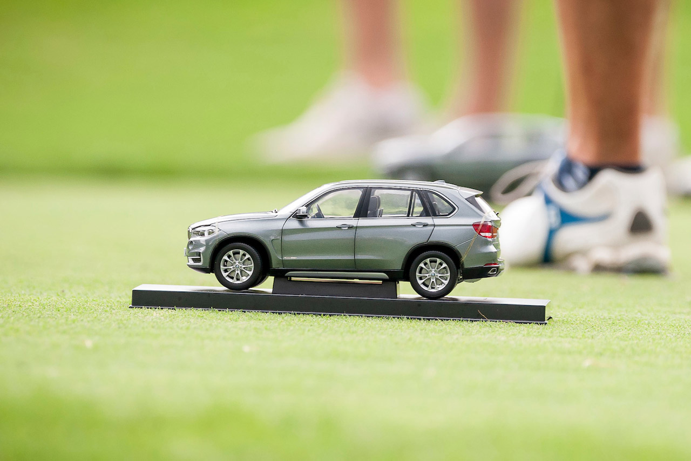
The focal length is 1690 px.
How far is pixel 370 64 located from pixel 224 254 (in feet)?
126

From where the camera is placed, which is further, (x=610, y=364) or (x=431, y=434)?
(x=610, y=364)

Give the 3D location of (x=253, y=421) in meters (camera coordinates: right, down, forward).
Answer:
(-0.41, 0.86, 7.56)

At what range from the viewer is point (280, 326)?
11289mm

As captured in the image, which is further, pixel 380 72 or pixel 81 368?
pixel 380 72

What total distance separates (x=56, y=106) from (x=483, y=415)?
1912 inches

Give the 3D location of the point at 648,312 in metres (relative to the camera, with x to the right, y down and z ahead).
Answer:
(2.44, 0.66, 13.60)

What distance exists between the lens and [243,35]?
6266 cm

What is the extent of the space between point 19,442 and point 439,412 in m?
1.96

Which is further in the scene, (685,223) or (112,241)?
(685,223)

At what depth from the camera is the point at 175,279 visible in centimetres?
1656

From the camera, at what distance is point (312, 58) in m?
60.9

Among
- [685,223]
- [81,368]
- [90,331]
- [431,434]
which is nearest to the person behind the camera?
[431,434]

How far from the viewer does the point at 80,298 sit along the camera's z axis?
524 inches

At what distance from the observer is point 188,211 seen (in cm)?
3027

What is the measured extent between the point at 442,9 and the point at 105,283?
175 feet

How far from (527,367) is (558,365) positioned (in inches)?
9.2

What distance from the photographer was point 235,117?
5516cm

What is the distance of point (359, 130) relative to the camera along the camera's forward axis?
50094 mm

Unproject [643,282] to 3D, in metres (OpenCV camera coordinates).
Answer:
(3.04, 0.53, 17.23)

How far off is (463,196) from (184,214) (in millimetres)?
17557

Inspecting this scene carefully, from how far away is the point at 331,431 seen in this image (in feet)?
24.3

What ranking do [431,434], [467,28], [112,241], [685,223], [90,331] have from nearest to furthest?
[431,434] < [90,331] < [112,241] < [685,223] < [467,28]
